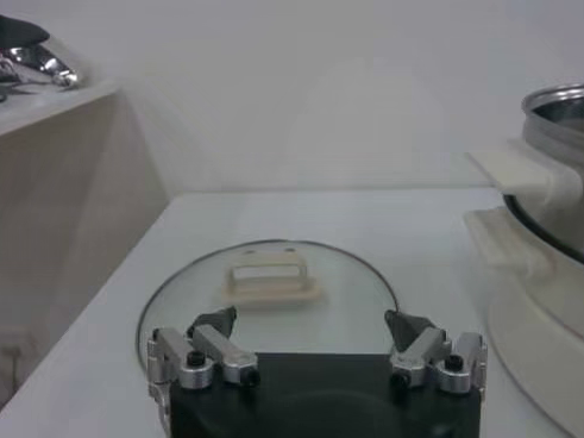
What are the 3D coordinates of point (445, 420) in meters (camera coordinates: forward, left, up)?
(0.125, -0.050, -0.065)

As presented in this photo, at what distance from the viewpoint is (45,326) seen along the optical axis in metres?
0.92

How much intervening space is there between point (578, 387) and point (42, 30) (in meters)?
0.77

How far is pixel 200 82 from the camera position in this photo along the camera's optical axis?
0.64 metres

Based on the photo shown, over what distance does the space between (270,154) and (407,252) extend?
30.2 cm

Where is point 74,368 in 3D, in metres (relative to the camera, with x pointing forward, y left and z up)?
(0.380, 0.211, -0.145)

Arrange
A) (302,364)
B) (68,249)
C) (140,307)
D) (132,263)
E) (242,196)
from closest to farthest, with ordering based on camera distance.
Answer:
(302,364) → (140,307) → (132,263) → (242,196) → (68,249)

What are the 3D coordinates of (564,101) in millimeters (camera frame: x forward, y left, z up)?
(331, -236, 101)

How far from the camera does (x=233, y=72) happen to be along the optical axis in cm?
62.9

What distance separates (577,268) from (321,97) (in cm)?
47.9

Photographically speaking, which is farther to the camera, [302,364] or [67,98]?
[67,98]

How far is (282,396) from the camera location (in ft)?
0.45

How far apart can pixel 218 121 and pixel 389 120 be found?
0.29m

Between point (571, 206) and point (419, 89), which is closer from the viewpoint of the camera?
point (571, 206)

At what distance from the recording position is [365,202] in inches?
25.44

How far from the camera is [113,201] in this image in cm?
75.6

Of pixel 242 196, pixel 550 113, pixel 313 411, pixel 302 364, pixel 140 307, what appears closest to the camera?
pixel 313 411

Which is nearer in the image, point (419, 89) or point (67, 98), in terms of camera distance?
point (67, 98)

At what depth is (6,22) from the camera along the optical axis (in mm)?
573

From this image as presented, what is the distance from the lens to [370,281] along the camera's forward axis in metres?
0.47

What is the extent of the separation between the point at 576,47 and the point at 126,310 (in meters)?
0.72

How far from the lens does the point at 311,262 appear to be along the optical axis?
50.4 centimetres

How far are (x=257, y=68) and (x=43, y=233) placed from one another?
0.55 meters
